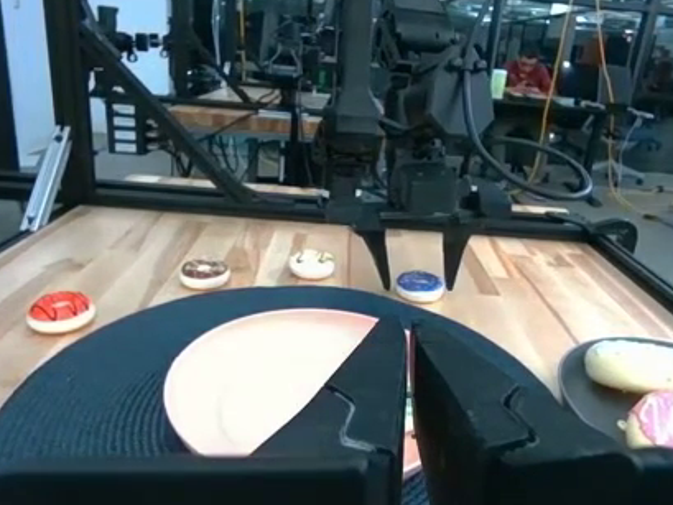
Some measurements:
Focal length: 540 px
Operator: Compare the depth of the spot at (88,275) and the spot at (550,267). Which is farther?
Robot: The spot at (550,267) is further away.
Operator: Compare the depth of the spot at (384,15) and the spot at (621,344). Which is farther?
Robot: The spot at (384,15) is further away.
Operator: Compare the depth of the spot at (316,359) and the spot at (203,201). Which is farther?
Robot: The spot at (203,201) is further away.
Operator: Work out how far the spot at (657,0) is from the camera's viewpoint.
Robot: Roughly 3800 mm from the viewpoint.
